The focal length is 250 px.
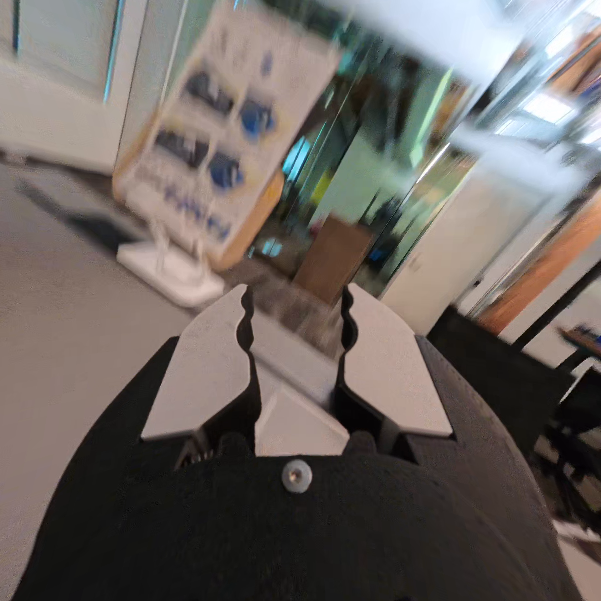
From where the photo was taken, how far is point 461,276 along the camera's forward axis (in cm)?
367.6

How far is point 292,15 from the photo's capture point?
3.326 metres

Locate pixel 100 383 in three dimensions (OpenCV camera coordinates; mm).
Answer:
(-270, 112, 341)

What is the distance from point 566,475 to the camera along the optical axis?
2003mm

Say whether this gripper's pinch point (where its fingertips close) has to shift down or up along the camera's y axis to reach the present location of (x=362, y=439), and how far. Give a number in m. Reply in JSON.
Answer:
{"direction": "down", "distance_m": 0.040}

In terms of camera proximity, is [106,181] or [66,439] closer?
[66,439]

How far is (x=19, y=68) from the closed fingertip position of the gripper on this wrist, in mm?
3525

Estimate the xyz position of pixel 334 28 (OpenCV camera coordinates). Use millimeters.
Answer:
(396, -3203, 2967)

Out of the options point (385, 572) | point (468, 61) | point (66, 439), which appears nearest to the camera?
point (385, 572)

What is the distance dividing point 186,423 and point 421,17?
3194 millimetres

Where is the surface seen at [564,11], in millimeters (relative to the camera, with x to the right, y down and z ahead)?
(1745, -1912, 1666)

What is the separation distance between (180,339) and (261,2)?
17.864 feet

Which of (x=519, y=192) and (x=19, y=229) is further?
(x=519, y=192)

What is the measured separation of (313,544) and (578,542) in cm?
298.5

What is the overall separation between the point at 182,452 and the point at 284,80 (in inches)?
24.79

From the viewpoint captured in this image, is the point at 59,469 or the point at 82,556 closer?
the point at 82,556

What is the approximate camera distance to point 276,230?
16.018 feet

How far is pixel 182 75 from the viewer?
522 mm

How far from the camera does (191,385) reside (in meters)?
0.073

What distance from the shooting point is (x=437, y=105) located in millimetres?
3667

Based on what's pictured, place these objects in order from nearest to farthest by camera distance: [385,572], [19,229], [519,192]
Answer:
[385,572], [19,229], [519,192]

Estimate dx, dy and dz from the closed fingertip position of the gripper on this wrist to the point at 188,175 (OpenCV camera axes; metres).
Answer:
(-0.233, -0.253, 0.382)

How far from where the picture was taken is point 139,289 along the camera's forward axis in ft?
1.748

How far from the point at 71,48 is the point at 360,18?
8.506ft

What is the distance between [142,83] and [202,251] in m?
3.513

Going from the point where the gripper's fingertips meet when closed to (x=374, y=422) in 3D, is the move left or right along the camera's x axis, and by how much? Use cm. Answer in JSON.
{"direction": "right", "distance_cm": 2.0}

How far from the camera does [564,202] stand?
3.066 meters
